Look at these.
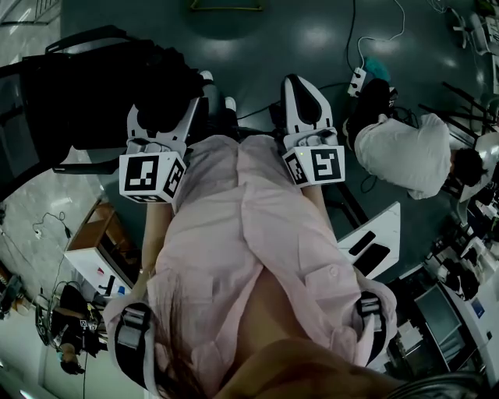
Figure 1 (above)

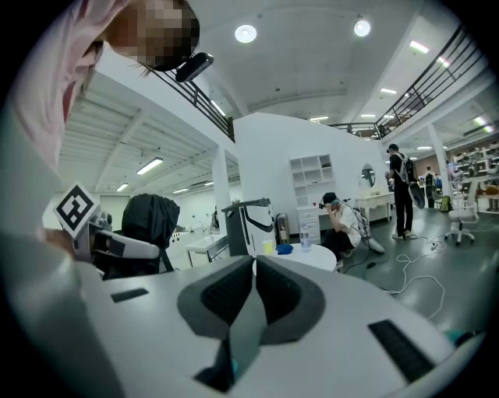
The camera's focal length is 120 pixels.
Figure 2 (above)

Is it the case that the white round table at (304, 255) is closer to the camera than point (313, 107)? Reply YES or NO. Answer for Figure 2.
YES
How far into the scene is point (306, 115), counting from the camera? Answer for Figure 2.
5.75m
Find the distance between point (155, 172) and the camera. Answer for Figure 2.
3.32m
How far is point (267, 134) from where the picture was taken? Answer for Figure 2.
2.90m
